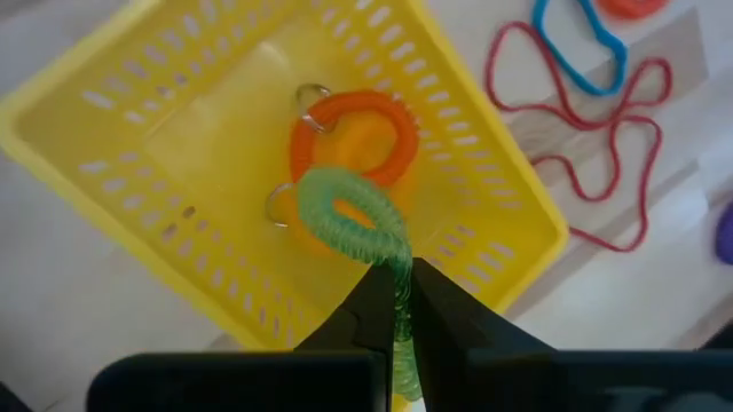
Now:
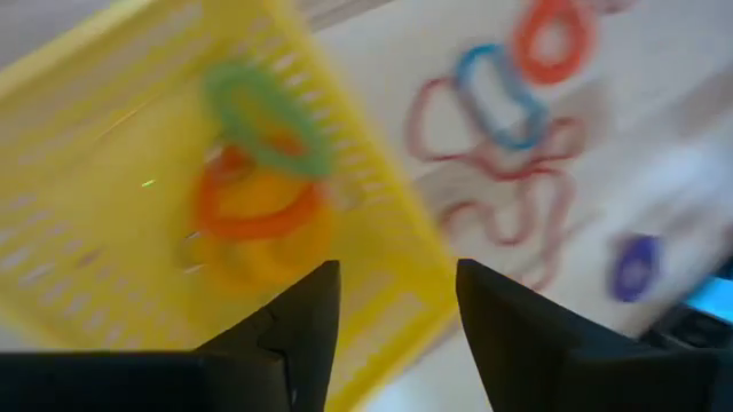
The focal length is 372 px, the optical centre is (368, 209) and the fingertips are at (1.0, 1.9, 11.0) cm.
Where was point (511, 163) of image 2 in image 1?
[593, 112]
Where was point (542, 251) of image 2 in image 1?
[632, 207]
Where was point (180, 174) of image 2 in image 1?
[267, 128]
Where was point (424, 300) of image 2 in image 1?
[518, 249]
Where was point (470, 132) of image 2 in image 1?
[549, 77]
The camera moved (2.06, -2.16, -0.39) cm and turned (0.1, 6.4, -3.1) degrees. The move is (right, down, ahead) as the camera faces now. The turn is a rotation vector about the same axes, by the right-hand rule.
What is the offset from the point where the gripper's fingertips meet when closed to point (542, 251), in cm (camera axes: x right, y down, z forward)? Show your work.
In image 1: (632, 207)
Lens distortion: small
Corrected for the turn = (632, 207) rotated by (-0.1, -6.4, 3.1) degrees = (574, 220)
Parallax in x = 574 - 542 = 32 px
Pixels from centre = 574 - 368 = 206 px
Depth = (focal length * move right - pixels from centre * move ahead) / parallax = (372 * 2.06 - 206 * (-0.39)) / 32 = (766.32 - (-80.34)) / 32 = 846.66 / 32 = 26.5 cm
Right of the camera = (x - centre x) * depth / focal length = (542 - 368) * 26.5 / 372 = 12.4 cm
Down from the camera = (y - centre y) * depth / focal length = (251 - 209) * 26.5 / 372 = 3.0 cm
Offset = (right, down, depth) - fingertips = (12.4, 3.0, 26.5) - (1.0, 1.9, 11.0) = (11.4, 1.1, 15.5) cm
If I closed now, would that point be between the fingertips? no
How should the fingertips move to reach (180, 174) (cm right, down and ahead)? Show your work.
In image 1: (267, 128)
Lens distortion: small
Corrected for the turn = (267, 128) rotated by (-0.1, -6.4, 3.1) degrees = (226, 119)
Parallax in y = 119 - 174 = -55 px
Pixels from centre = 119 - 209 = -90 px
Depth = (focal length * move down - pixels from centre * move ahead) / parallax = (372 * (-2.16) - (-90) * (-0.39)) / (-55) = (-803.52 - 35.1) / (-55) = -838.62 / (-55) = 15.2 cm
Right of the camera = (x - centre x) * depth / focal length = (180 - 368) * 15.2 / 372 = -7.7 cm
Down from the camera = (y - centre y) * depth / focal length = (174 - 209) * 15.2 / 372 = -1.4 cm
Offset = (right, down, depth) - fingertips = (-7.7, -1.4, 15.2) - (1.0, 1.9, 11.0) = (-8.7, -3.3, 4.2) cm
If I closed now, would that point be between the fingertips? no
